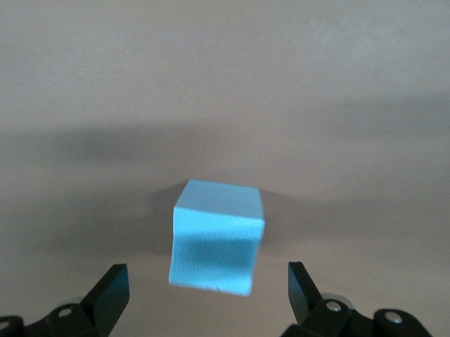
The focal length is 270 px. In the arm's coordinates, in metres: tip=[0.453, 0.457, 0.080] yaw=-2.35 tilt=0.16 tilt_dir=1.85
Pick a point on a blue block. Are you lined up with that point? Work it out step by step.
Blue block: at (216, 239)
Going straight down, the gripper lands at: (210, 261)
Offset right in the image ≈ 0.004 m
Offset up in the image ≈ 0.016 m
Image right, in the arm's axes = (cos(yaw), sin(yaw)) = (cos(-2.35), sin(-2.35)) = (-0.703, -0.711)
Image up, in the arm's axes = (-sin(yaw), cos(yaw)) = (0.711, -0.703)
Move = offset right × image right + offset up × image up = 0.004 × (-0.703, -0.711) + 0.016 × (0.711, -0.703) = (0.009, -0.014) m
Target = tip + move = (0.453, 0.457) + (0.009, -0.014) = (0.462, 0.443) m
Length of the move = √(0.009² + (-0.014)²) = 0.017 m
Lined up (within 0.02 m)? 0.017 < 0.02, so yes
